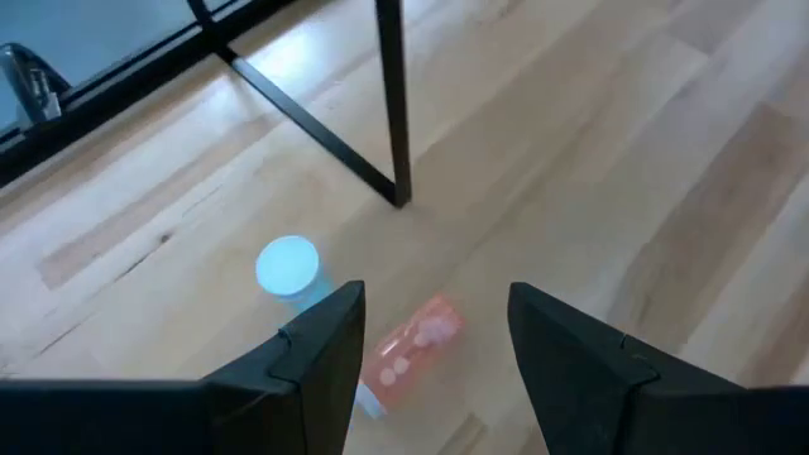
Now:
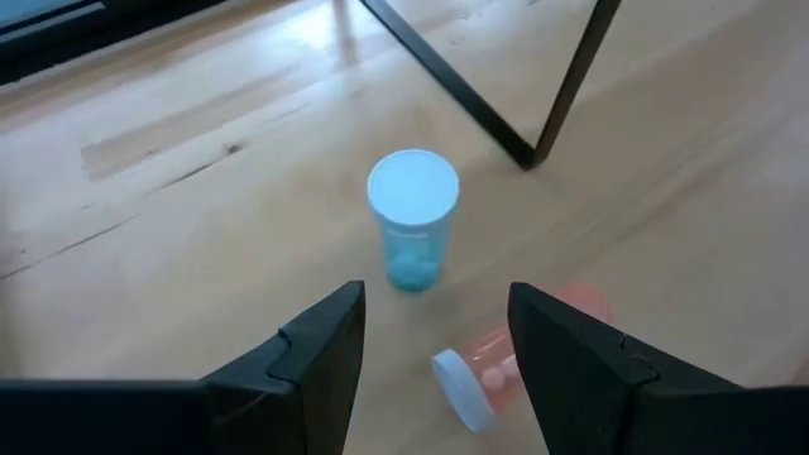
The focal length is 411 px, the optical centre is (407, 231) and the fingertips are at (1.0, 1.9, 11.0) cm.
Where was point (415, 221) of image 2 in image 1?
[294, 290]
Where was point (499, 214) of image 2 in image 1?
[381, 250]
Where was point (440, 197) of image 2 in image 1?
[306, 270]
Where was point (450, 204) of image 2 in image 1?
[313, 272]
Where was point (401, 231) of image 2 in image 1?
[287, 298]
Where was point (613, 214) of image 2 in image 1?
[466, 231]
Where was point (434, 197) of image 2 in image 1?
[301, 271]
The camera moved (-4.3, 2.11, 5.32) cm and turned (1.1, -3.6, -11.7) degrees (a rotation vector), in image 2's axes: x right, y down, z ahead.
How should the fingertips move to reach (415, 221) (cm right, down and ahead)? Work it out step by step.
Match in image 1: (294, 290)
Lens distortion: small
With the camera's turn undone = (294, 290) rotated by (-1.1, 3.6, 11.7) degrees = (311, 276)
Parallax in x = 311 - 415 = -104 px
Pixels from centre = 311 - 407 = -96 px
Depth = (focal length * move right - pixels from centre * move ahead) / parallax = (411 * (-4.3) - (-96) * 5.32) / (-104) = (-1767.3 - (-510.72)) / (-104) = -1256.58 / (-104) = 12.1 cm
Right of the camera = (x - centre x) * depth / focal length = (415 - 407) * 12.1 / 411 = 0.2 cm
Down from the camera = (y - centre y) * depth / focal length = (221 - 231) * 12.1 / 411 = -0.3 cm
From the fingertips = (right, down, depth) - fingertips = (0.2, -0.3, 12.1) - (1.0, 1.9, 11.0) = (-0.8, -2.2, 1.1) cm
Would the fingertips close on that exact spot? no
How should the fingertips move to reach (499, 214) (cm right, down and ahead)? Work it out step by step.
Match in image 1: (381, 250)
Lens distortion: small
With the camera's turn undone = (381, 250) rotated by (-1.1, 3.6, 11.7) degrees = (403, 255)
Parallax in x = 403 - 499 = -96 px
Pixels from centre = 403 - 407 = -4 px
Depth = (focal length * move right - pixels from centre * move ahead) / parallax = (411 * (-4.3) - (-4) * 5.32) / (-96) = (-1767.3 - (-21.28)) / (-96) = -1746.02 / (-96) = 18.2 cm
Right of the camera = (x - centre x) * depth / focal length = (499 - 407) * 18.2 / 411 = 4.1 cm
Down from the camera = (y - centre y) * depth / focal length = (214 - 231) * 18.2 / 411 = -0.8 cm
From the fingertips = (right, down, depth) - fingertips = (4.1, -0.8, 18.2) - (1.0, 1.9, 11.0) = (3.1, -2.7, 7.2) cm
Would the fingertips close on that exact spot? no
